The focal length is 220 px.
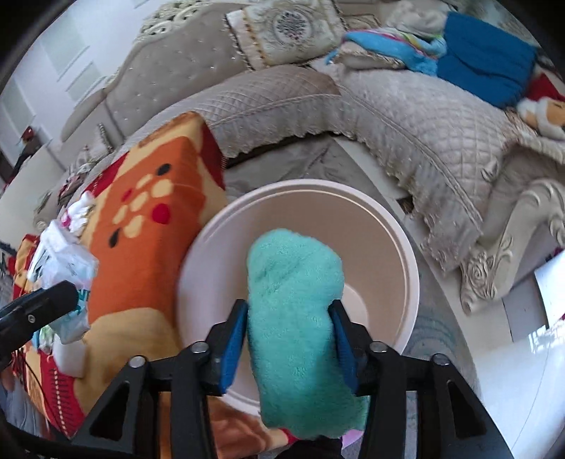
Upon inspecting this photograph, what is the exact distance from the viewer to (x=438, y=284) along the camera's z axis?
51.0cm

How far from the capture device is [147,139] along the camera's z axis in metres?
0.415

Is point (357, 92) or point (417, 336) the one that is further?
point (357, 92)

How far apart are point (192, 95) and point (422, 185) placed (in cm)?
135.6

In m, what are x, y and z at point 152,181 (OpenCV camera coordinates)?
(-0.187, -0.099, 0.256)

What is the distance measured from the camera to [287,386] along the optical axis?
0.089 meters

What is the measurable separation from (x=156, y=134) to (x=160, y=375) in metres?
0.550

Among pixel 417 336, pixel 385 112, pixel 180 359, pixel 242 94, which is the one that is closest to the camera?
pixel 180 359

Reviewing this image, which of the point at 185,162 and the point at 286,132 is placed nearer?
the point at 185,162

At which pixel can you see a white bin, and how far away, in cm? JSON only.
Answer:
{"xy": [406, 247], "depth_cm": 18.3}

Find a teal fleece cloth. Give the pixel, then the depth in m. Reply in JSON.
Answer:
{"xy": [297, 300], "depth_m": 0.109}

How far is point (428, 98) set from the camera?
1.228 feet

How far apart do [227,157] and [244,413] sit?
1.057 metres

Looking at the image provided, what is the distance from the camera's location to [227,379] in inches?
2.72

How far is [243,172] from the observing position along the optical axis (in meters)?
1.012

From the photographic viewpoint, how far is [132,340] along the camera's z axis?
0.134m

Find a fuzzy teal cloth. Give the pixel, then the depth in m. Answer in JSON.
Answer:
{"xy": [297, 318], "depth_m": 0.104}

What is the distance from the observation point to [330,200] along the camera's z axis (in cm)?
25.6

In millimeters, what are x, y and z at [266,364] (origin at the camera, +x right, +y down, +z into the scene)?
(-9, 55, 95)

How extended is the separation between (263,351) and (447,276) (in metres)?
0.640
